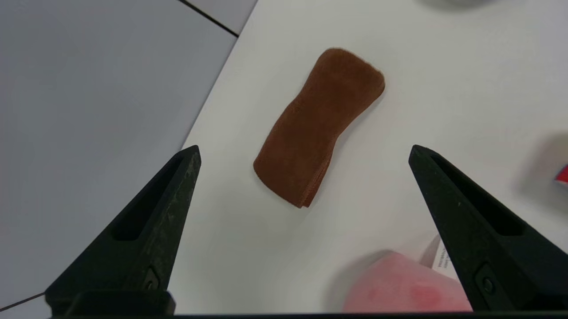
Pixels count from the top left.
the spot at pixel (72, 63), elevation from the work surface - 7.3 inches
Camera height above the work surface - 12.6 inches
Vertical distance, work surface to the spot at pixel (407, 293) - 2.4 inches
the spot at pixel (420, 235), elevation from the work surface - 0.0 inches
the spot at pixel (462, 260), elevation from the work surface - 8.5 inches
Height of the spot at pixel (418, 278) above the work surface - 1.9 inches
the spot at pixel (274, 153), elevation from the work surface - 2.0 inches
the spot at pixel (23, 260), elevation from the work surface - 6.5 inches
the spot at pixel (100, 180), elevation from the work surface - 4.5 inches
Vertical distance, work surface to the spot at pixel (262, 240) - 0.0 inches
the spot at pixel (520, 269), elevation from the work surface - 9.3 inches
